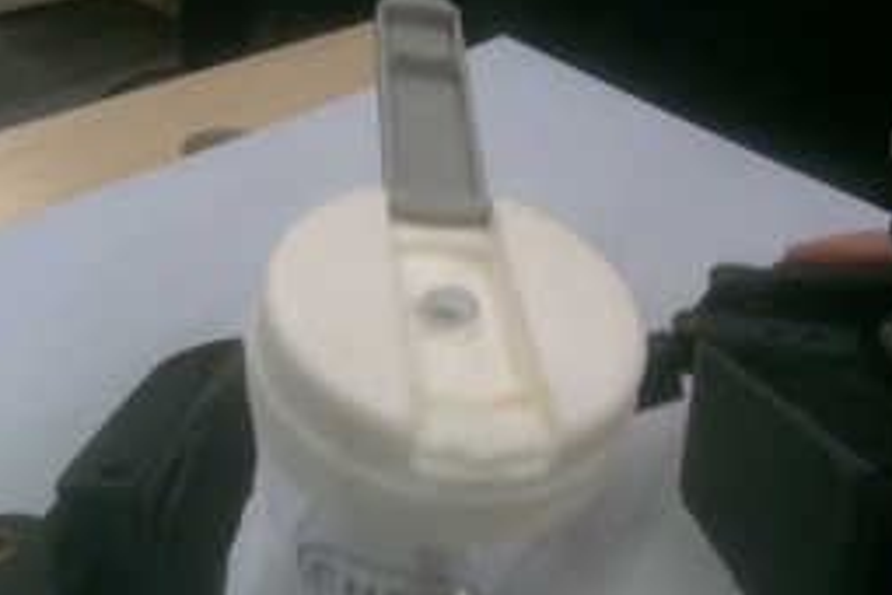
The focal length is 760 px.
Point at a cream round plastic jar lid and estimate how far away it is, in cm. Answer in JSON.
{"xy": [449, 351], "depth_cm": 14.0}
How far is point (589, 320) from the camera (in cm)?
15.0
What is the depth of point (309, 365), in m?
0.133
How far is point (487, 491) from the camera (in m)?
0.132
